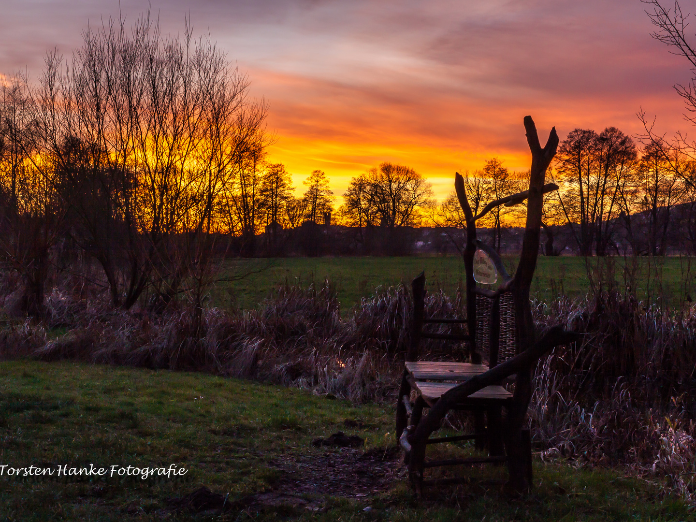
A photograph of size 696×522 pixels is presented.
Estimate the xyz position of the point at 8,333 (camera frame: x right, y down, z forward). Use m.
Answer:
(-5.95, 1.28, 9.55)

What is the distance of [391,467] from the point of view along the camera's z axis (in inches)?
178

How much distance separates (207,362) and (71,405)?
314cm

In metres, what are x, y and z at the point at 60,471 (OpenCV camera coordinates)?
(-2.10, 1.54, 3.98)

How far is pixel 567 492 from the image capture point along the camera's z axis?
4.01 m

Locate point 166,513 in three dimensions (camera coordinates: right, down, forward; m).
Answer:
(-1.15, 1.60, 3.46)

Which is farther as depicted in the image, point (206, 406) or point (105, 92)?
point (105, 92)

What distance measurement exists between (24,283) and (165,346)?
6.95 metres

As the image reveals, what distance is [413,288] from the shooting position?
5004mm

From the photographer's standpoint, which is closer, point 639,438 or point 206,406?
point 639,438

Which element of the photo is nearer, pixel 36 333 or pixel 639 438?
pixel 639 438

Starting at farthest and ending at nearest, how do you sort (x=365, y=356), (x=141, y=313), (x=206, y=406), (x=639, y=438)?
1. (x=141, y=313)
2. (x=365, y=356)
3. (x=206, y=406)
4. (x=639, y=438)

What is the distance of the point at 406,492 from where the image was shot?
3830mm

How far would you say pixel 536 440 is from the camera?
5485 millimetres

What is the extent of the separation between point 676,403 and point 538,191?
3598mm

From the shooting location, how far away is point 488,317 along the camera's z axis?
4734 mm

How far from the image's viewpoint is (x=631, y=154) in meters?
38.8

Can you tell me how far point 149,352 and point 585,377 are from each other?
6.51m

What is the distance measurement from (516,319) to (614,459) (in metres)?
2.40

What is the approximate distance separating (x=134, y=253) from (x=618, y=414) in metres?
9.86

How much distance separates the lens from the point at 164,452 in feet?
15.2

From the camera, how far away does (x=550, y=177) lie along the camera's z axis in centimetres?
3909

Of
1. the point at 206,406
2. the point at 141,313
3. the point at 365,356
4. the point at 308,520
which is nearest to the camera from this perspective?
the point at 308,520
